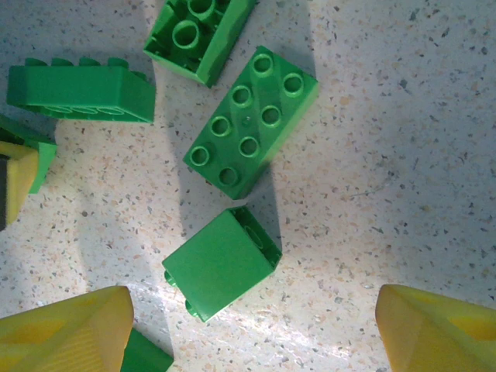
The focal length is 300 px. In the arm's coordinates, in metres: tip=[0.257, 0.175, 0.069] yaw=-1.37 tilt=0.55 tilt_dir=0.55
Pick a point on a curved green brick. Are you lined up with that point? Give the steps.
Curved green brick: pixel (88, 91)
Going straight down, the gripper lands at: (267, 280)
Error right in the picture ≈ -0.082 m
Error up in the picture ≈ 0.082 m
Picture right, in the arm's axes = (cos(yaw), sin(yaw)) = (cos(-1.37), sin(-1.37)) = (0.199, -0.980)
Picture up, in the arm's axes = (-sin(yaw), cos(yaw)) = (0.980, 0.199)
Move = error right * picture right + error up * picture up = -0.082 * (0.199, -0.980) + 0.082 * (0.980, 0.199) = (0.064, 0.097) m
Goal = tip + move = (0.257, 0.175) + (0.064, 0.097) = (0.321, 0.272) m
Distance to move = sqrt(0.064^2 + 0.097^2) = 0.116 m
Lined up (within 0.02 m)? 0.116 >= 0.02, so no
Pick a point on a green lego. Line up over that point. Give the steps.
Green lego: pixel (231, 255)
Going straight down, the gripper lands at: (267, 280)
Error right in the picture ≈ -0.015 m
Error up in the picture ≈ 0.009 m
Picture right, in the arm's axes = (cos(yaw), sin(yaw)) = (cos(-1.37), sin(-1.37)) = (0.199, -0.980)
Picture up, in the arm's axes = (-sin(yaw), cos(yaw)) = (0.980, 0.199)
Move = error right * picture right + error up * picture up = -0.015 * (0.199, -0.980) + 0.009 * (0.980, 0.199) = (0.006, 0.016) m
Goal = tip + move = (0.257, 0.175) + (0.006, 0.016) = (0.263, 0.191) m
Distance to move = sqrt(0.006^2 + 0.016^2) = 0.017 m
Lined up to begin with (within 0.02 m)? 0.017 < 0.02, so yes
